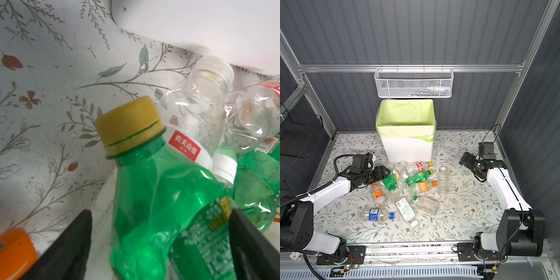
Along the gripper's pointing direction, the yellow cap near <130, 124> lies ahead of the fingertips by 1.1 cm.
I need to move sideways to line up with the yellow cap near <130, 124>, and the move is 1.2 cm to the left.
